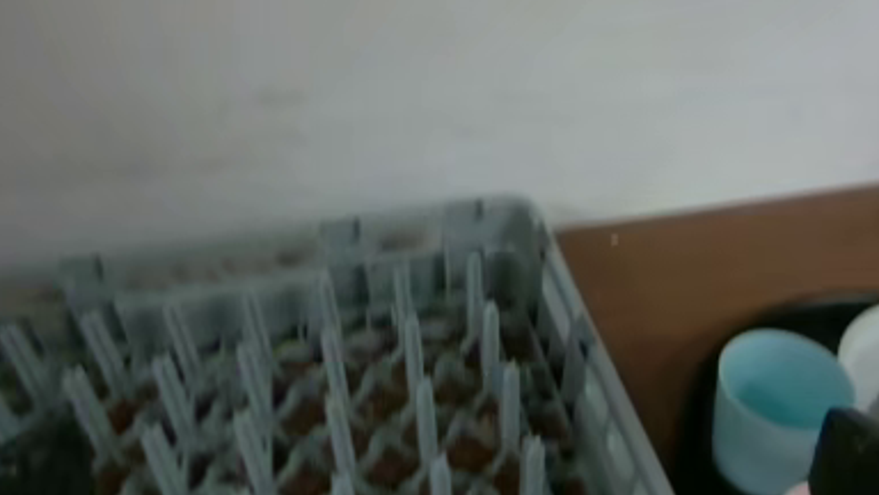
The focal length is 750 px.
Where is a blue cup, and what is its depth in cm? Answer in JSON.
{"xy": [784, 379], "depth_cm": 47.3}
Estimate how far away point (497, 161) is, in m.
0.658
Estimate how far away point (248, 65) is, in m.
0.572
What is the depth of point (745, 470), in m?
0.461
